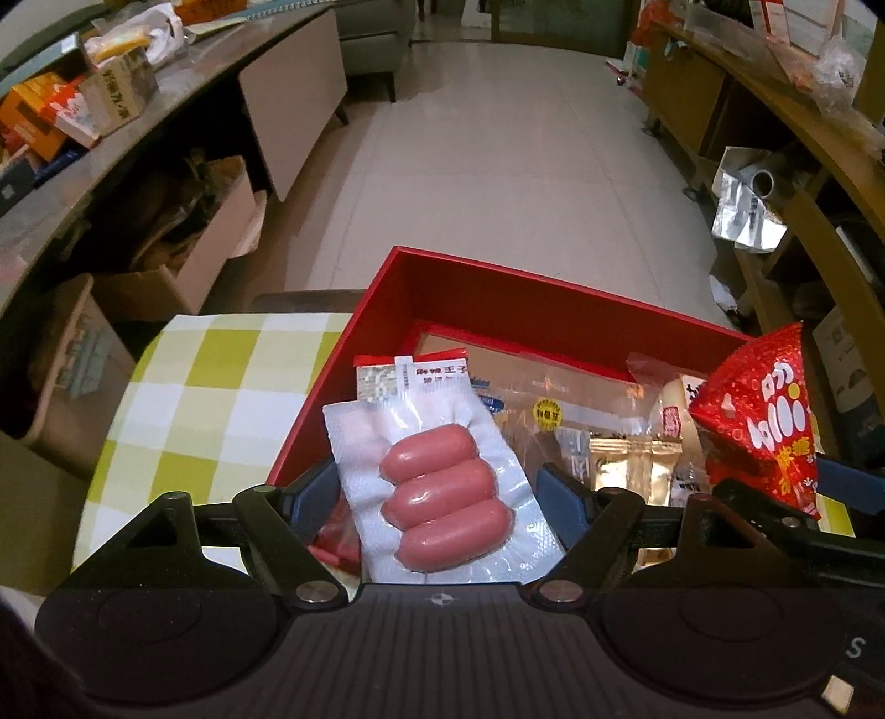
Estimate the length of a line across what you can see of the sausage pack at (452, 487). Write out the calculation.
Actual size ≈ 6.1 cm
Endpoints: (353, 513), (522, 469)
Size in pixels = √((522 - 353)² + (513 - 469)²) = 175 px
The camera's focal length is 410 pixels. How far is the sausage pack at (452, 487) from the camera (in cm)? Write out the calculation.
Distance = focal length × actual size / size in pixels = 410 × 6.1 / 175 = 14.3 cm
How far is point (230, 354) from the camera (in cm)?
28.6
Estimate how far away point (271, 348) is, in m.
0.287
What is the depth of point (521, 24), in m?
1.487
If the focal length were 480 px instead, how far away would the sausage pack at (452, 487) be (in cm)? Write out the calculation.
Distance = focal length × actual size / size in pixels = 480 × 6.1 / 175 = 16.7 cm
